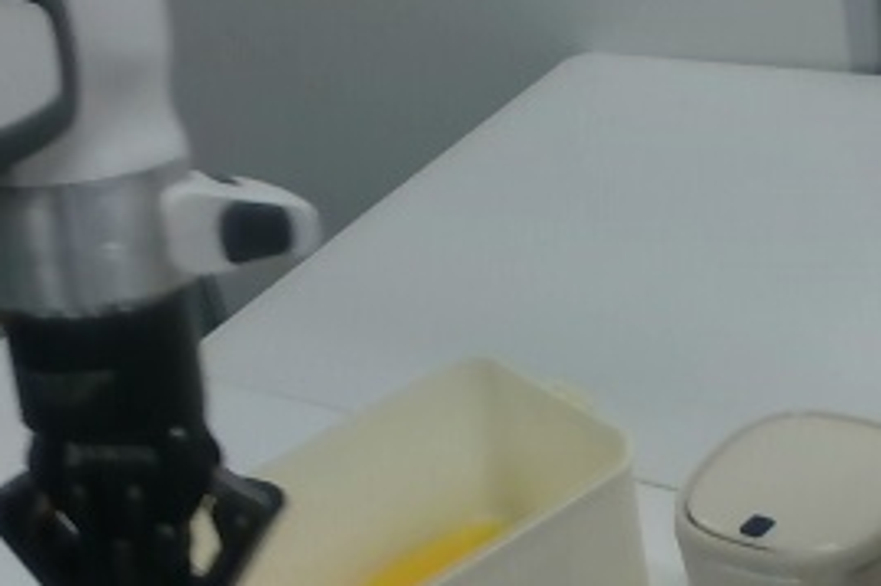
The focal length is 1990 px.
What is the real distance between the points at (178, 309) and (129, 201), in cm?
5.4
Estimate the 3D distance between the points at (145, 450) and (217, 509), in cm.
3.7
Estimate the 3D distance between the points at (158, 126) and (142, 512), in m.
0.155
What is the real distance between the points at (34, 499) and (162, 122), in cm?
17.6
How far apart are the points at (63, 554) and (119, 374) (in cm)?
11.8
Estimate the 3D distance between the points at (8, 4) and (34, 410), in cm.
17.2
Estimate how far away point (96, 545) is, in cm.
81.5
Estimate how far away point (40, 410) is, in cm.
77.8
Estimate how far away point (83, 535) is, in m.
0.815
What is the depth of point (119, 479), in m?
0.807
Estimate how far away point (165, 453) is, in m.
0.797
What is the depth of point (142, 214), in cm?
75.4
